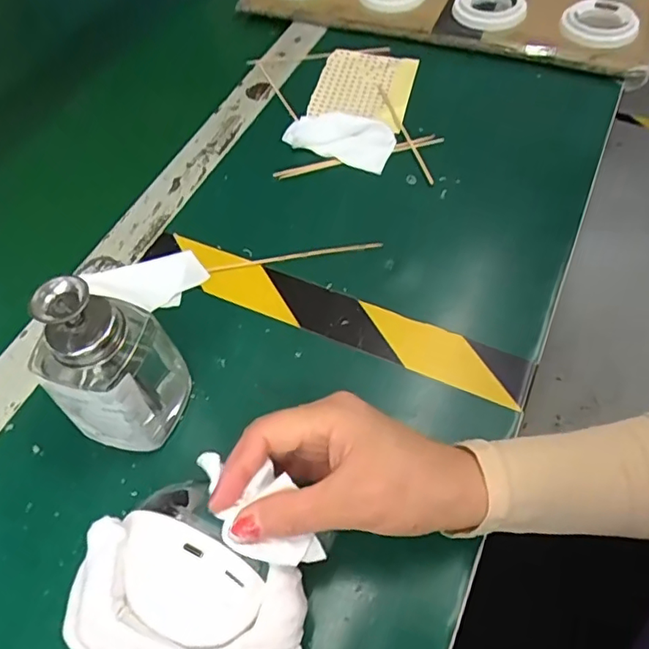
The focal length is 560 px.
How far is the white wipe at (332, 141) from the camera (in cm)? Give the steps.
Endpoints: (293, 122), (391, 154)
Physical size ~ 9.0 cm
Size in the image = sqrt((391 - 293)**2 + (154 - 122)**2) = 103 px
Depth = focal length * physical size / size in the image = 560 * 9.0 / 103 = 48.9 cm
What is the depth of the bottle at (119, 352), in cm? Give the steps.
Endpoints: (28, 305), (191, 388)
Physical size ~ 10.3 cm
Size in the image = sqrt((191 - 28)**2 + (388 - 305)**2) = 183 px
Depth = focal length * physical size / size in the image = 560 * 10.3 / 183 = 31.5 cm
